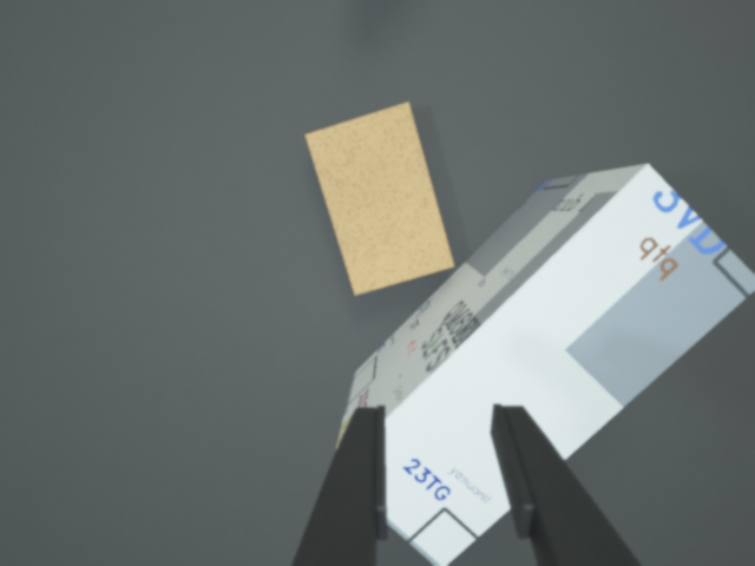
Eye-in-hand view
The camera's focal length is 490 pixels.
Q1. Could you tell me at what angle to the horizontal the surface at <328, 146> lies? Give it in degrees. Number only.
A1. 0

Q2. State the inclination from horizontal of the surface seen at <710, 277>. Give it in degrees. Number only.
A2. 0

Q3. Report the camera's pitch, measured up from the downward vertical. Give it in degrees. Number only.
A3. 9

